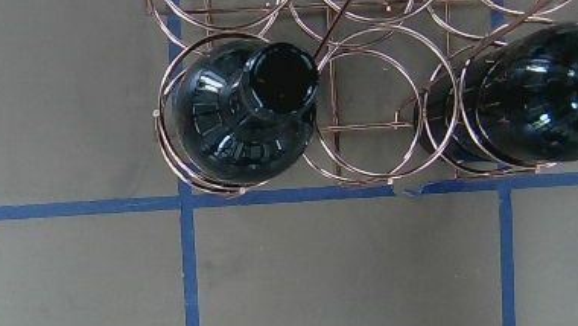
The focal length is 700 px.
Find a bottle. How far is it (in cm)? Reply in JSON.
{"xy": [245, 99], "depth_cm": 26.3}
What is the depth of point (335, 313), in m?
0.53
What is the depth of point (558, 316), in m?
0.54
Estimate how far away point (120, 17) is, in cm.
50.2
